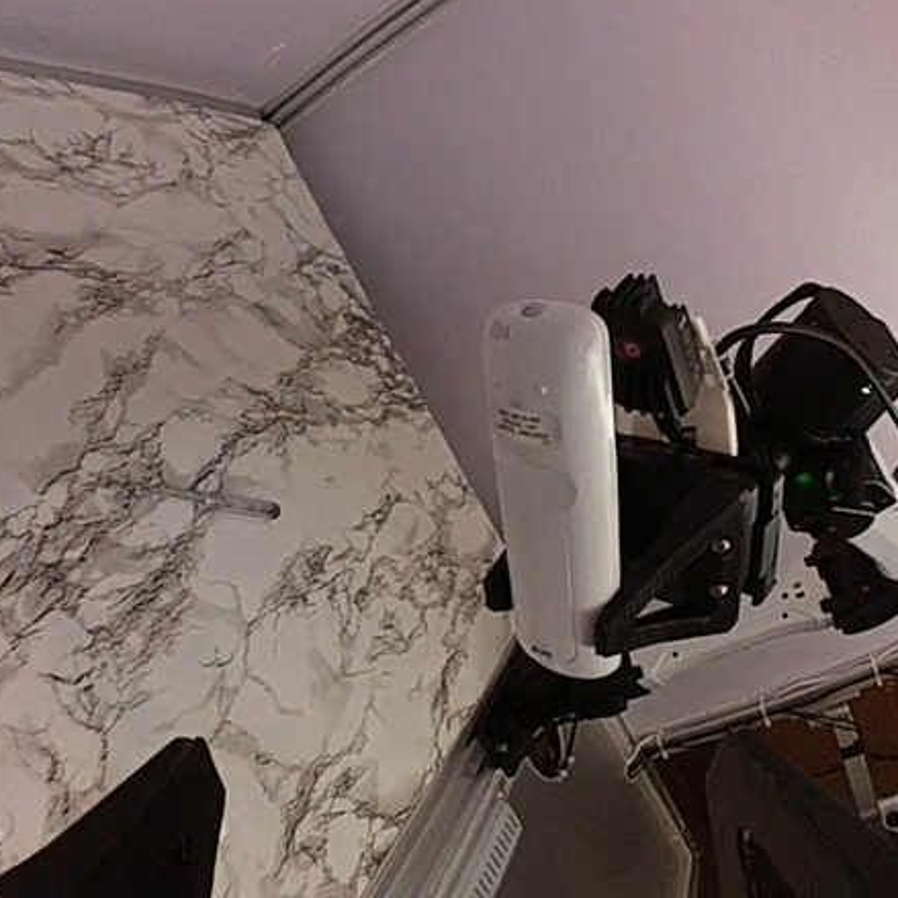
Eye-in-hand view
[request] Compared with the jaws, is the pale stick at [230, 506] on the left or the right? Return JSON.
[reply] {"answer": "left"}
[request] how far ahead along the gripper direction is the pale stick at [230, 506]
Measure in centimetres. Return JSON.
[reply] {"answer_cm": 35.6}
